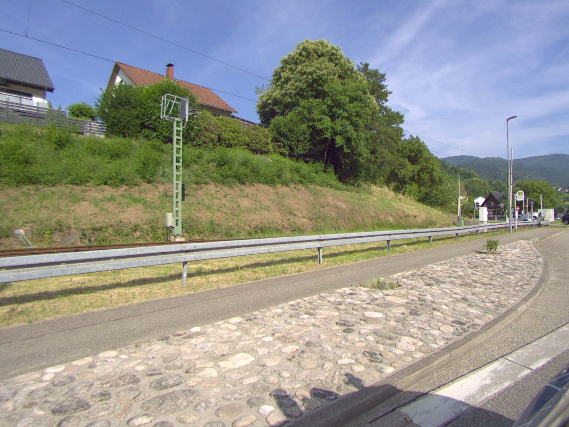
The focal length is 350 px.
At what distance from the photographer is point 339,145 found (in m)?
34.8

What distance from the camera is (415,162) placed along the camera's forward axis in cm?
4898

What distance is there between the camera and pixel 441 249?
1366cm

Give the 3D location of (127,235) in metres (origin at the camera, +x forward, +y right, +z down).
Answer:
(16.57, -7.45, 0.98)

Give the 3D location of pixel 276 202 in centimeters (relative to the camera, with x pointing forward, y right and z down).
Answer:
(2512, -60, -78)

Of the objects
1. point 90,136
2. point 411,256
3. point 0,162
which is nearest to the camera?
point 411,256

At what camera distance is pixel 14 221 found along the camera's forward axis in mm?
14029

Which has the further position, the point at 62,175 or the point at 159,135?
the point at 159,135

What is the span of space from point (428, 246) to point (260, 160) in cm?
1558

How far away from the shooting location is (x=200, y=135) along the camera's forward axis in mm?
27242

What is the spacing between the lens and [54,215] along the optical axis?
15259 mm

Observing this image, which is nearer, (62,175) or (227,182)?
(62,175)

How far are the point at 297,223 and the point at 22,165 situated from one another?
1599 cm

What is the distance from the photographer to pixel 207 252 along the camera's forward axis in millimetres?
6553

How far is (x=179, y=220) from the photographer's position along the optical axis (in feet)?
52.7

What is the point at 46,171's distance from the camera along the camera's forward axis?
702 inches

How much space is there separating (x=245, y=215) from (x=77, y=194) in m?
9.33

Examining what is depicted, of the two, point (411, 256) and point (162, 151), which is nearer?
point (411, 256)

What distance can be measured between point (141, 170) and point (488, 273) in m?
18.5

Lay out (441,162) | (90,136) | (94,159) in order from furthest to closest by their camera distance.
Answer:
(441,162)
(90,136)
(94,159)

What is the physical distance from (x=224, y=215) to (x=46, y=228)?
9337mm

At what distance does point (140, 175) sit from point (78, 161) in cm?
335

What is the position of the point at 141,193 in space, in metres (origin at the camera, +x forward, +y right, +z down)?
(19.70, -8.08, -1.12)
